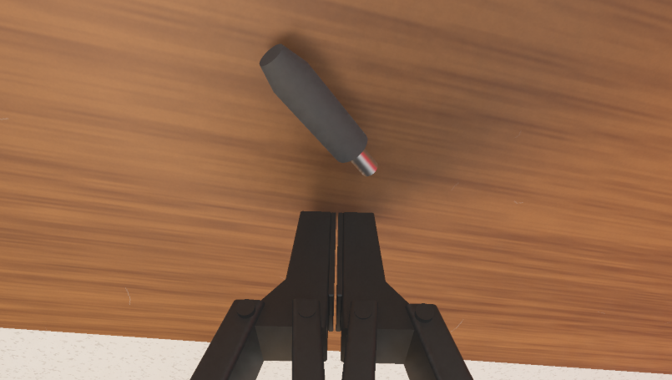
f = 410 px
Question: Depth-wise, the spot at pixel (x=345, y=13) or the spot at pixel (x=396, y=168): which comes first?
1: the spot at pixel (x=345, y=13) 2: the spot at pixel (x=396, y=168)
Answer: 1

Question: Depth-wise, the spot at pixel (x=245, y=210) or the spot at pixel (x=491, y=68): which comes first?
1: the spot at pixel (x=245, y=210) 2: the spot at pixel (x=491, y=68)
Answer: 2

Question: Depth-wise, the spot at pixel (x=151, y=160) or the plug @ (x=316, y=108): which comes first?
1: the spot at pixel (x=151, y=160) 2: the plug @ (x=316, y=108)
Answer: 2

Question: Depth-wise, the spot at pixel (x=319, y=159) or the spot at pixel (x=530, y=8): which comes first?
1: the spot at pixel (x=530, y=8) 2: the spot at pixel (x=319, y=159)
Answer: 1

